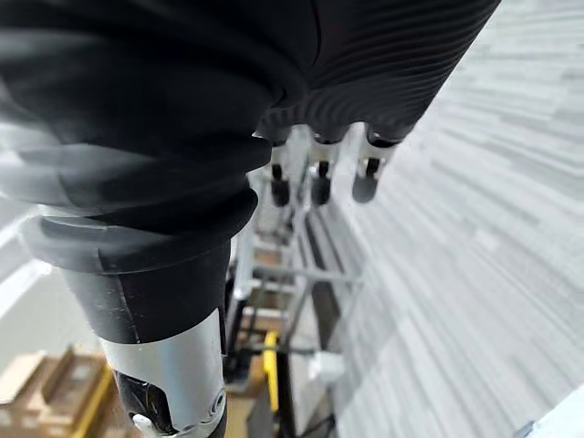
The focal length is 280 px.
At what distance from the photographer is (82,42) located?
38mm

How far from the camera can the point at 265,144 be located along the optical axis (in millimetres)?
70

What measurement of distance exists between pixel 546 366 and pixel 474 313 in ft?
0.703

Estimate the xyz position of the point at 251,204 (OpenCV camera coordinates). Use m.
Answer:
(-0.009, -0.006, 0.070)

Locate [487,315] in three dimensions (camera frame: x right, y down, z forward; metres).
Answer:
(0.563, 0.238, 0.778)

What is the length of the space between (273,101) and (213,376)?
71 millimetres

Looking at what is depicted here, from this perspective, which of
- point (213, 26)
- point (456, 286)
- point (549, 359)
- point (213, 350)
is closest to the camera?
point (213, 26)

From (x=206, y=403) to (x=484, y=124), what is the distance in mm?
1126

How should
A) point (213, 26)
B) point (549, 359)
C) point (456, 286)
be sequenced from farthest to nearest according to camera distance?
point (456, 286)
point (549, 359)
point (213, 26)

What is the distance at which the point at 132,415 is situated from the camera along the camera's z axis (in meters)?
0.068

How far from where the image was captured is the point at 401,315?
1.134 metres

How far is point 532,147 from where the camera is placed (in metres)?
0.735

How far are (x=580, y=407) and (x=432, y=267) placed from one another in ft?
2.979

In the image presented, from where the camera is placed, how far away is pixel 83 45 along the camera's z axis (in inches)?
1.50

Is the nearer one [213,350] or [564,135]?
[213,350]

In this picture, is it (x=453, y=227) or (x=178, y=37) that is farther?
(x=453, y=227)

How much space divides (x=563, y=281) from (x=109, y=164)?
2.835 feet

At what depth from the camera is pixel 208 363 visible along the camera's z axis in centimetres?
7.2

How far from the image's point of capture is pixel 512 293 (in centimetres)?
72.0

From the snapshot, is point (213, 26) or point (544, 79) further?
point (544, 79)

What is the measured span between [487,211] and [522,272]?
20.9 centimetres

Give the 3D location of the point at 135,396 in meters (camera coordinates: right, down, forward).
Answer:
(-0.035, 0.038, 0.064)

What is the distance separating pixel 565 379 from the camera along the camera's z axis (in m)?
0.570
